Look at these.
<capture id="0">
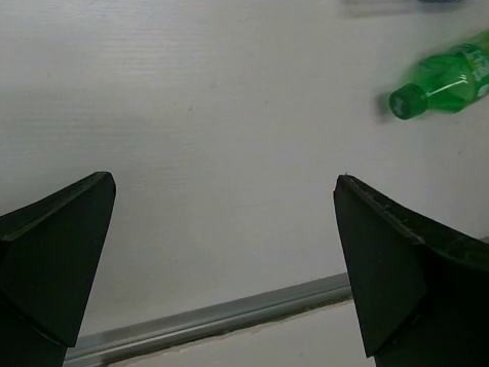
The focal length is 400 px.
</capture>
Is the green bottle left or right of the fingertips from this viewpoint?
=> right
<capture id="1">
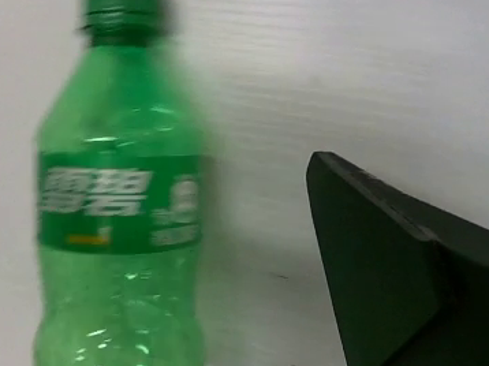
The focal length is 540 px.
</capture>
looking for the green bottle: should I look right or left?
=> left
